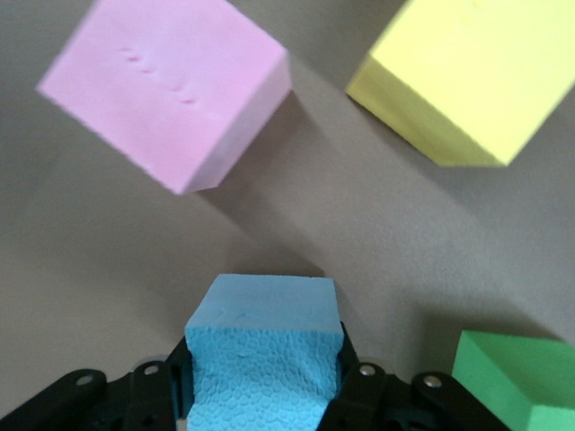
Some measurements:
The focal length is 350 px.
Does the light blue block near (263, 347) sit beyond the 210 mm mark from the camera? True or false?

false

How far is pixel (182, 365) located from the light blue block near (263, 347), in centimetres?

about 2.9 cm

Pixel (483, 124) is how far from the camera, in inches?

about 4.6 in

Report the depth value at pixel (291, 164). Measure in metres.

about 0.179 m

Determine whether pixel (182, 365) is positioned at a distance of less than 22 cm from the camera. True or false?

true

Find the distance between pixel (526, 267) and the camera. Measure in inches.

about 7.2 in

